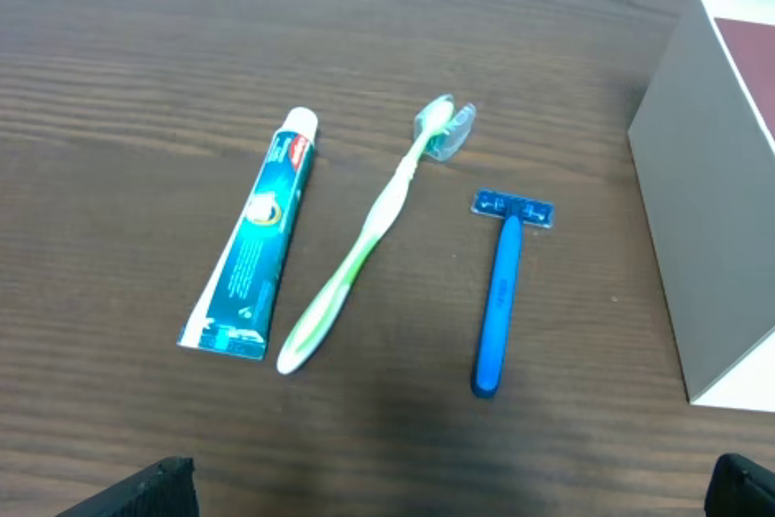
Measured against the toothpaste at (226,330), the blue razor at (522,211) falls to the right in the image.
Vertical direction of the toothpaste at (226,330) from the blue razor at (522,211) in the frame: down
